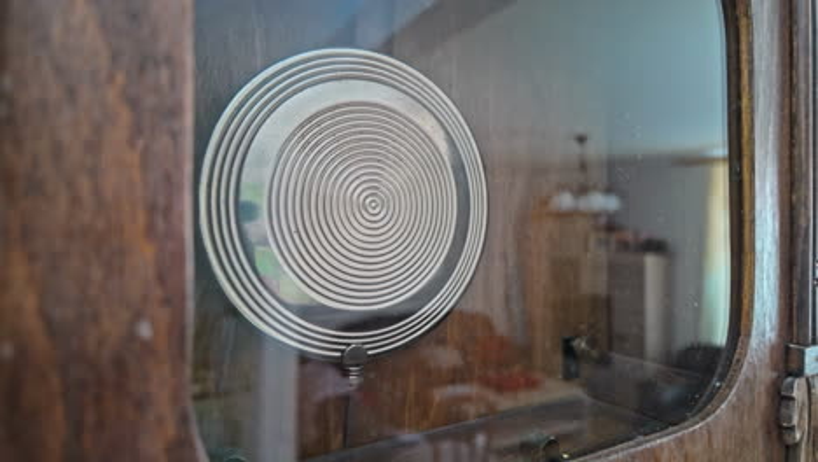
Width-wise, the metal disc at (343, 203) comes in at 16.0 cm.
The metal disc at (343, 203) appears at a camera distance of 32.3 cm.
